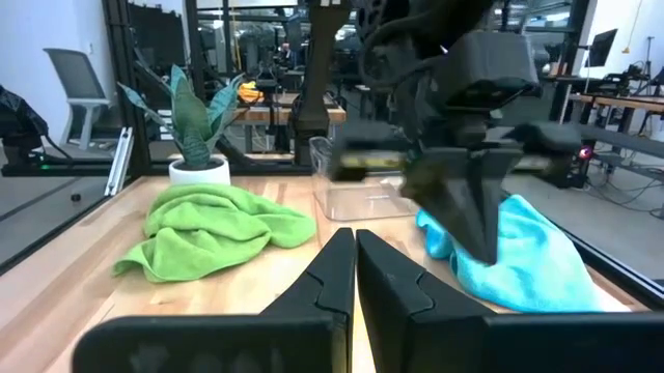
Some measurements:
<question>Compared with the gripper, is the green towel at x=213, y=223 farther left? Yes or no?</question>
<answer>yes</answer>
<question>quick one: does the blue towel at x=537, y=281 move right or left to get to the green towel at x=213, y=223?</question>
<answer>left</answer>
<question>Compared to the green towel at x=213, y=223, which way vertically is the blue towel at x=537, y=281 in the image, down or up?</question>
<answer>down</answer>
